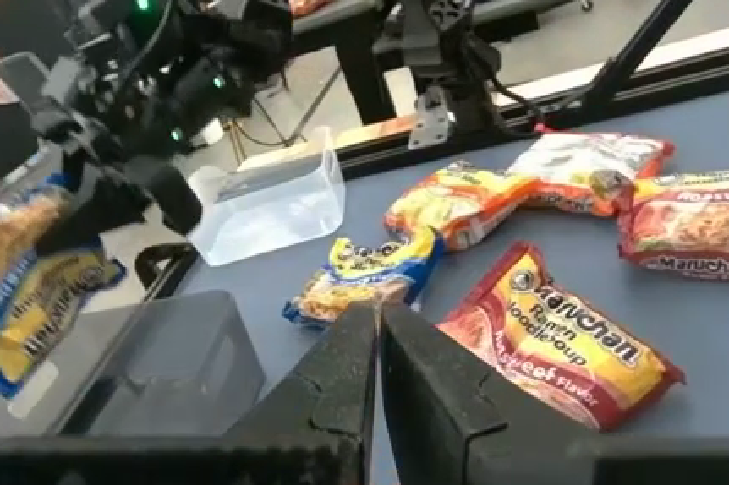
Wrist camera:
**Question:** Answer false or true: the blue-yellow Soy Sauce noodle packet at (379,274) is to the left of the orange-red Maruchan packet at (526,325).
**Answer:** true

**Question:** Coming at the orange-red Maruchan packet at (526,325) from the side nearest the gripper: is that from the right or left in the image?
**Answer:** left

